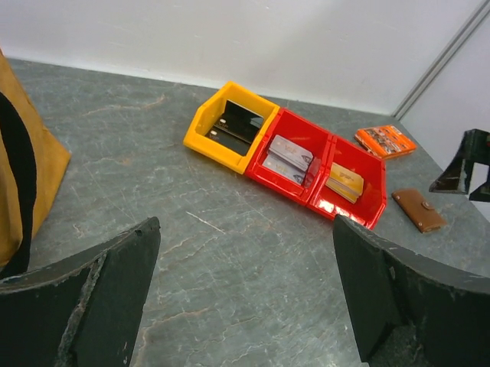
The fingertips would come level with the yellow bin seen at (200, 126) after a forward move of 13.9 inches.
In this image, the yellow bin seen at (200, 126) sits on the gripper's left.
